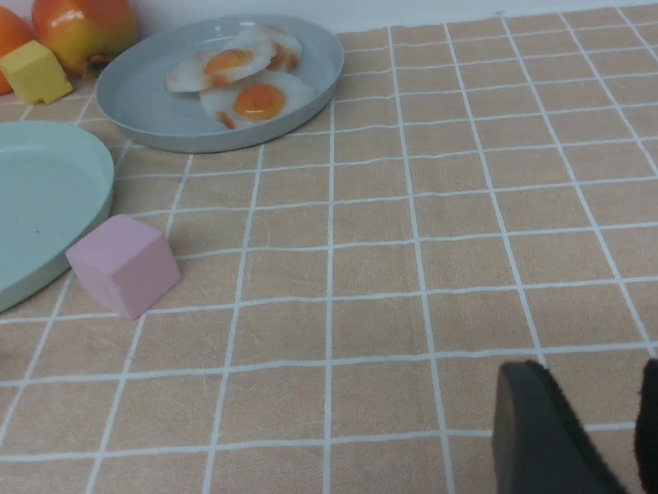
### Is the spot at pixel (144, 64) nearer than 90cm to the camera or not? Yes or no?
yes

### Give me the depth of the spot at pixel (136, 100).
Roughly 48.3cm from the viewpoint.

### i need the depth for the spot at pixel (587, 214)
Close to 34.3cm.

### Distance, the spot at pixel (157, 212) to the spot at pixel (546, 393)?
Roughly 32.2cm in a straight line.

### How far does the spot at pixel (157, 212) lie from the point of view of this shot?
It's 38.4cm away.

### How much distance separates the camera from the spot at pixel (379, 429)?
The depth is 25.9cm.

### What is the true 3D distance from the spot at pixel (587, 214) to the spot at pixel (379, 429)?
Somewhere around 17.5cm.

